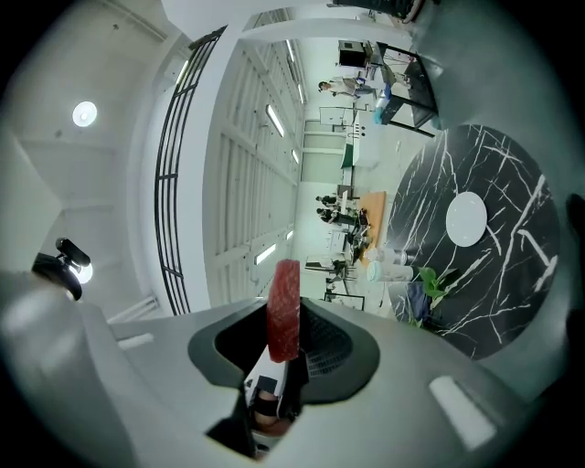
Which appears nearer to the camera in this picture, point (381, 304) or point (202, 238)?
point (202, 238)

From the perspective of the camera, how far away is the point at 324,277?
622.0 centimetres

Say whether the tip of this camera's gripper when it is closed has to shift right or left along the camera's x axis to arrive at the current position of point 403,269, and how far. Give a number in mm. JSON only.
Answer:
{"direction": "right", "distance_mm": 500}

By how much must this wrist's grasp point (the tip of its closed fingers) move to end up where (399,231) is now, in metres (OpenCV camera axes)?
(0.599, -0.051, 0.520)

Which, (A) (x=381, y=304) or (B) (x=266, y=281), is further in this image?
(B) (x=266, y=281)

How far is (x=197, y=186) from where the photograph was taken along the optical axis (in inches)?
52.48

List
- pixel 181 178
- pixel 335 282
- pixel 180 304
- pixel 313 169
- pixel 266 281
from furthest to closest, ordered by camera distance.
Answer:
pixel 313 169 → pixel 335 282 → pixel 266 281 → pixel 180 304 → pixel 181 178

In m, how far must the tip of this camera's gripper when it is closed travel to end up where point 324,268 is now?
6.44

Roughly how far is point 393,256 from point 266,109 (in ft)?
10.60

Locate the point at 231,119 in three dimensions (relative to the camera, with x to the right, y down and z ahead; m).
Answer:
(-0.934, -1.827, 1.795)

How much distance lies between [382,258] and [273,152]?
4.10 m

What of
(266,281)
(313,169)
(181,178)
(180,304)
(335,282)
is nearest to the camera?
(181,178)

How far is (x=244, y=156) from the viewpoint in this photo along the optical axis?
7.855ft

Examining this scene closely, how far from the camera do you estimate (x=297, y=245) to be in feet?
22.88

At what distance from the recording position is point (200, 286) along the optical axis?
1581 millimetres

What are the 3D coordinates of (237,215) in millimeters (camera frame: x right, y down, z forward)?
(-977, -304, 2504)

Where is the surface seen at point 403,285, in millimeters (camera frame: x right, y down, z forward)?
(530, 252, 511)

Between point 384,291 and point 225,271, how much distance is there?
3064mm

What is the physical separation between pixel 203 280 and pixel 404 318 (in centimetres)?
195.1

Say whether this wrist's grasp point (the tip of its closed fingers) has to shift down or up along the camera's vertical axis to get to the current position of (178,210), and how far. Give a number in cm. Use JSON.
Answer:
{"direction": "up", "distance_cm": 31.2}

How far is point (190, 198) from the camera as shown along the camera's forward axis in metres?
1.38

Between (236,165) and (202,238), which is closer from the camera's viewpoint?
(202,238)

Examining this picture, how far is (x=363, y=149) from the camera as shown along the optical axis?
3158 millimetres

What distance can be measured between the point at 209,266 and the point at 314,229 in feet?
18.38

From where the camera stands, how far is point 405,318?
0.42m

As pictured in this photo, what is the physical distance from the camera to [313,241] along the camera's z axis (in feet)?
22.29

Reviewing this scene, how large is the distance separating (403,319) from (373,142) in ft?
13.88
